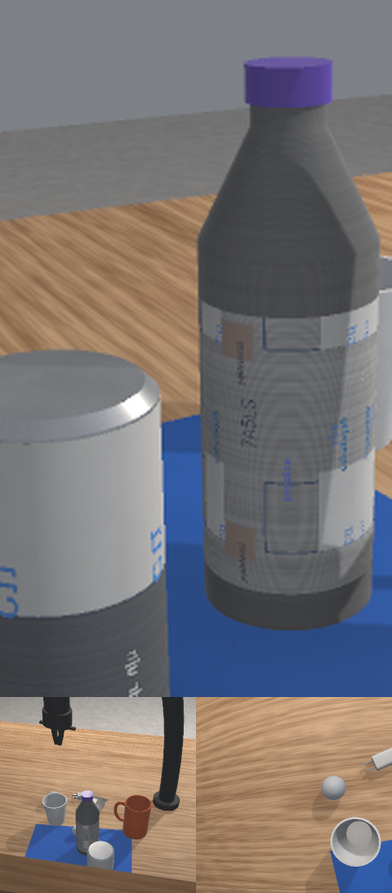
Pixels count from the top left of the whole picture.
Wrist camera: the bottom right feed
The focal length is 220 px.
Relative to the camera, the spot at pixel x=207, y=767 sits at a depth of 51.0 centimetres.
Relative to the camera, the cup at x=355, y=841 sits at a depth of 37.8 centimetres.
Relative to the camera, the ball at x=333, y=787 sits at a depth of 35.7 centimetres.
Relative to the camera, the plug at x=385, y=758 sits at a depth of 34.9 centimetres.
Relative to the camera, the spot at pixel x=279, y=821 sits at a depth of 43.8 centimetres.
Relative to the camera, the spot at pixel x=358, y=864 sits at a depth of 30.0 centimetres.
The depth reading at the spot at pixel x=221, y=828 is 49.1 centimetres.
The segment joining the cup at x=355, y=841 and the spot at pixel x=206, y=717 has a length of 46.8 centimetres.
